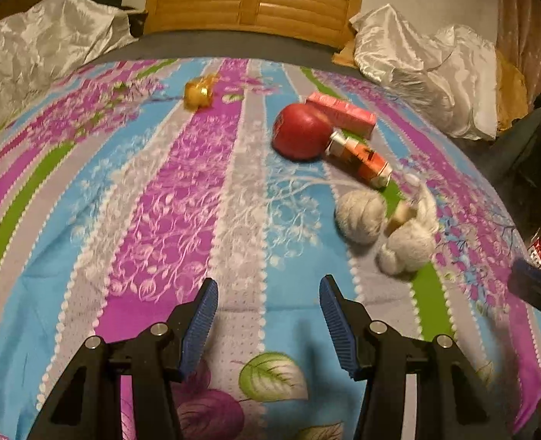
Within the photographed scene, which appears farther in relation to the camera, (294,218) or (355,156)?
(355,156)

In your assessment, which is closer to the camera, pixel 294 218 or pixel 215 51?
pixel 294 218

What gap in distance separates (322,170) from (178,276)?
8.05 inches

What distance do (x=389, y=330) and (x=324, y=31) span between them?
1811 mm

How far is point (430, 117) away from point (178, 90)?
46.54 inches

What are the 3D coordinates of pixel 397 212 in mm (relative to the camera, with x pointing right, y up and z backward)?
(127, 8, -211)

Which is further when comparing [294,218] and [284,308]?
[294,218]

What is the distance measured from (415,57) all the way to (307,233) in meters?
1.338

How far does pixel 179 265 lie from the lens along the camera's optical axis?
16.3cm

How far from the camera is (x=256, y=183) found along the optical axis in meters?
0.237

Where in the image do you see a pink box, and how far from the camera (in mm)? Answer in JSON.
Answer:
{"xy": [342, 114], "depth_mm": 375}

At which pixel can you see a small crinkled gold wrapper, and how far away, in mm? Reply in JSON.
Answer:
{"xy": [198, 91], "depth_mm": 338}

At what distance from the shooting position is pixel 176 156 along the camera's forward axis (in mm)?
249

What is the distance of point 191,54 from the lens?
26.77 inches

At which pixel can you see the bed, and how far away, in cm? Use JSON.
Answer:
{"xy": [198, 187], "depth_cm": 22.0}

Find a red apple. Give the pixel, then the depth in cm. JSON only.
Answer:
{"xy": [300, 131], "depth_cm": 26.5}

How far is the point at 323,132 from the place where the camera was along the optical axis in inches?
10.56

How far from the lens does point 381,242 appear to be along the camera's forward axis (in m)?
0.215

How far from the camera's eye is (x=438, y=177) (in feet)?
1.108

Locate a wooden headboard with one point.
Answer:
[253, 4]

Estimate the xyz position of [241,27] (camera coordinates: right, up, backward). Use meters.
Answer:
(-0.192, 1.308, -1.202)

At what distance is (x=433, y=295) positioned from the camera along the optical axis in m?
0.181
